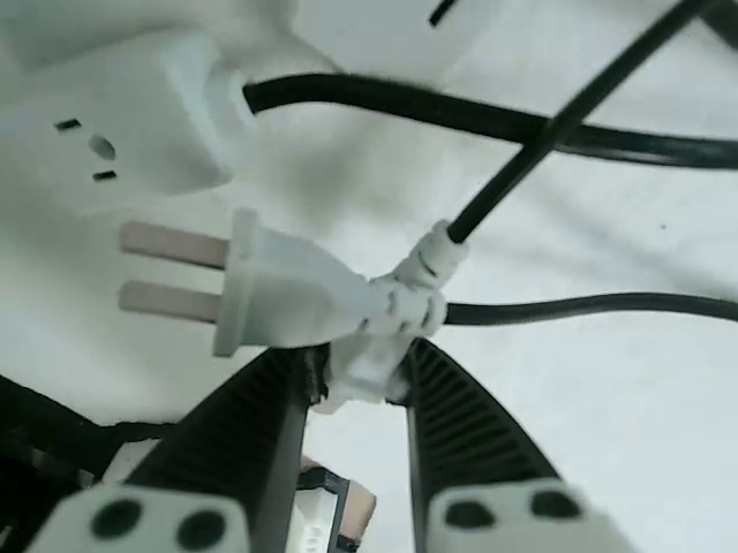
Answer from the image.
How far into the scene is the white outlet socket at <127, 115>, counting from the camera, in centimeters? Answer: approximately 9.8 centimeters
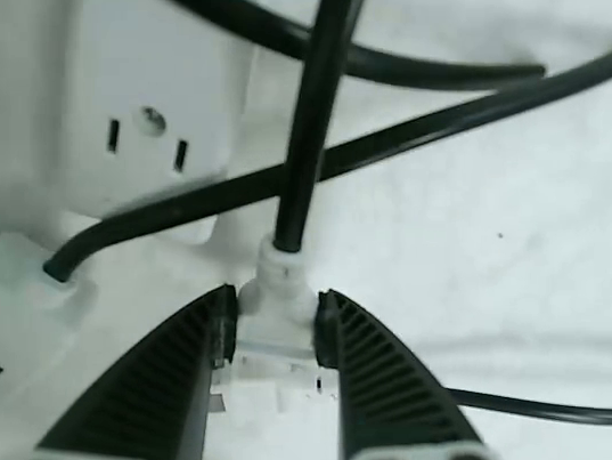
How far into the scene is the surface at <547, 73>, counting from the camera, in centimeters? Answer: approximately 10.0 centimeters
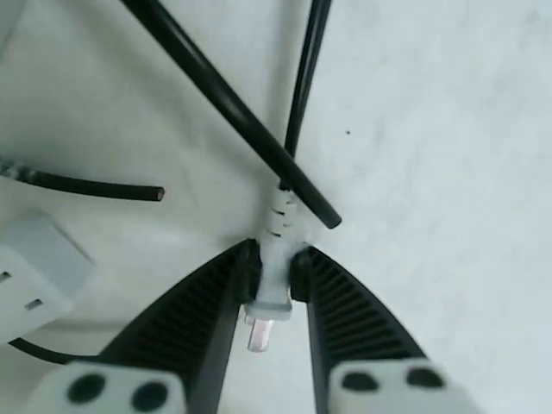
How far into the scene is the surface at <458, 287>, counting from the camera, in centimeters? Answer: approximately 13.2 centimeters
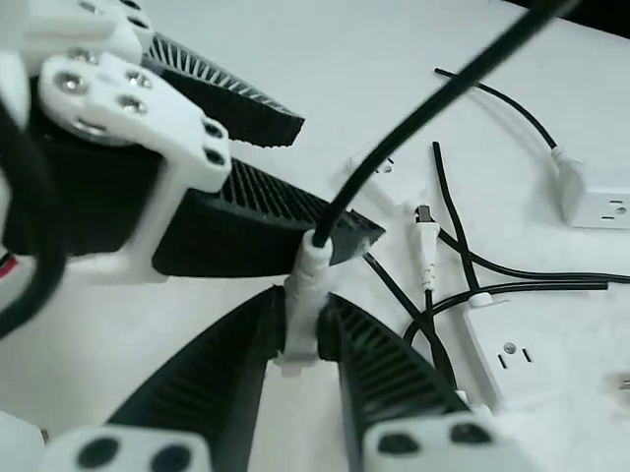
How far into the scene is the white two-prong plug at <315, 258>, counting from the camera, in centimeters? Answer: approximately 10.5 centimeters
